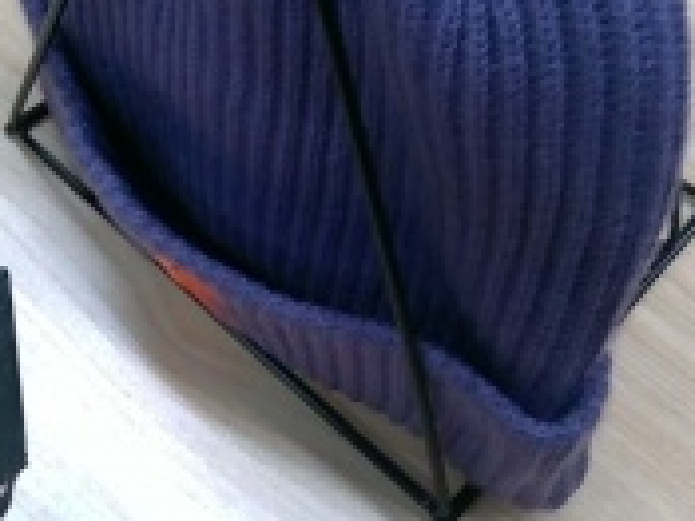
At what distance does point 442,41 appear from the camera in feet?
0.529

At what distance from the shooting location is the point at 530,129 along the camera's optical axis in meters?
0.161

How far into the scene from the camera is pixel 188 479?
0.769 ft

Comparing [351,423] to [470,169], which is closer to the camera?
[470,169]

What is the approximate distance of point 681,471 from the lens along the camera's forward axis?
258 millimetres

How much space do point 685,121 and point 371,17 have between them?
0.063 metres

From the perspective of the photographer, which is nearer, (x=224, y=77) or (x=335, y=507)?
(x=224, y=77)

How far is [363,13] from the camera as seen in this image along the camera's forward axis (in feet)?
0.580

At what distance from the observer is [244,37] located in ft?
0.635

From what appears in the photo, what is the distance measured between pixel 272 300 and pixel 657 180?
9.0 cm

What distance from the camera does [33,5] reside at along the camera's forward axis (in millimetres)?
257

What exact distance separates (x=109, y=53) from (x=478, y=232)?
0.117 meters

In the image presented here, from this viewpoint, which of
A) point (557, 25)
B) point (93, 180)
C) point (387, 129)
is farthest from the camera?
point (93, 180)

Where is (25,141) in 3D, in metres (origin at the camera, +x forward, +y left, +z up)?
(0.285, 0.109, 0.040)

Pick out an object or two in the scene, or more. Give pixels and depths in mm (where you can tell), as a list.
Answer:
- beanie [387, 37]: 171 mm
- small orange tag [188, 284]

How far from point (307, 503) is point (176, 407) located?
0.046 meters

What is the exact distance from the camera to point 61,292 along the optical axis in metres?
0.259

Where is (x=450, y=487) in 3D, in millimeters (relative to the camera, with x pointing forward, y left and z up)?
(245, -29, -64)
